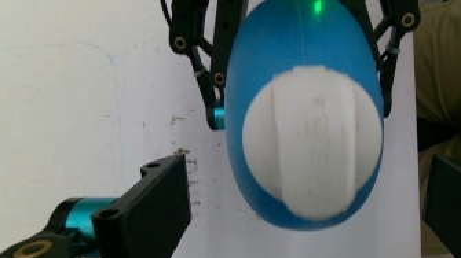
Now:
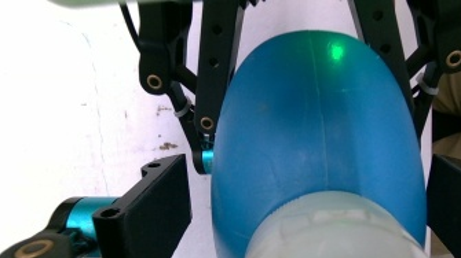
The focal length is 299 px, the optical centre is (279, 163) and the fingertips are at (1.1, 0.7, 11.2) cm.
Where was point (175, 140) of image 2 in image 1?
[188, 146]
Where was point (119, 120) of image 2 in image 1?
[137, 129]
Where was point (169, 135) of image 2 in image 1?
[183, 141]
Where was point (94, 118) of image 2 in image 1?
[115, 128]
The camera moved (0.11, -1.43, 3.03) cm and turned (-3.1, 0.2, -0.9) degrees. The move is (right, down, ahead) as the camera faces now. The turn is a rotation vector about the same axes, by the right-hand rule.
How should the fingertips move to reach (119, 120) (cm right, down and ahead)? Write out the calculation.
Match in image 1: (137, 129)
Lens distortion: small, but the point shifts too little to triangulate reliably
Depth by eye ≈ 27.1 cm
Right of the camera ≈ -14.7 cm
Down from the camera ≈ -4.0 cm
Offset = (right, down, depth) − fingertips = (-14.7, -4.0, 27.1) − (1.1, 0.7, 11.2) = (-15.8, -4.7, 15.9) cm
Is that point where the fingertips would close? no
